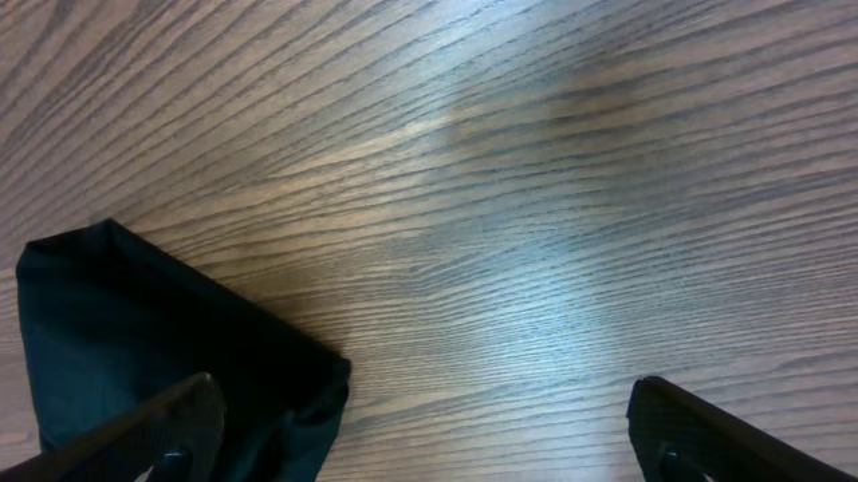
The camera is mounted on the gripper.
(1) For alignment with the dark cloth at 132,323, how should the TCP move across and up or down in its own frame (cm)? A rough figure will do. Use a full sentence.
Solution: To center the dark cloth at 132,323 on the tool axis, the gripper moves 19 cm to the left and 9 cm down.
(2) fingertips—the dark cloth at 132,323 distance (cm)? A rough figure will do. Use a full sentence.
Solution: The straight-line distance between the gripper tips and the dark cloth at 132,323 is 26 cm.
